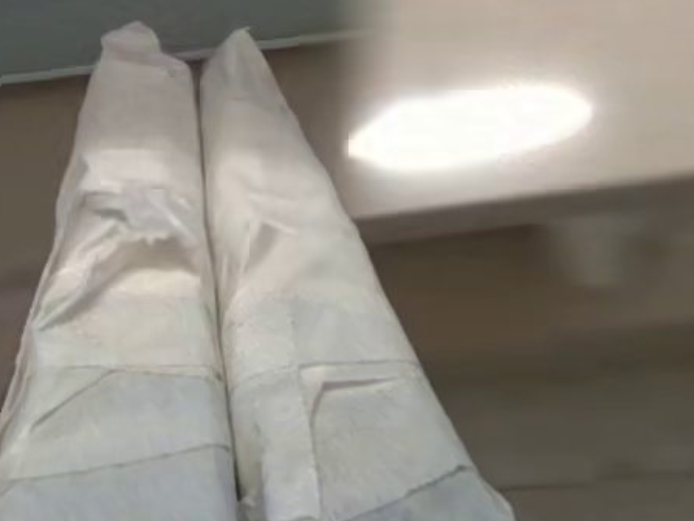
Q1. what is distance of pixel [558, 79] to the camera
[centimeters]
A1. 36.6cm

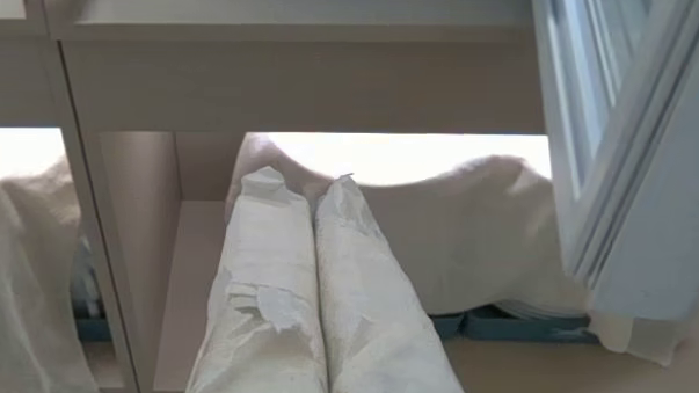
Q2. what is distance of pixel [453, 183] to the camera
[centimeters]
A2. 84.0cm

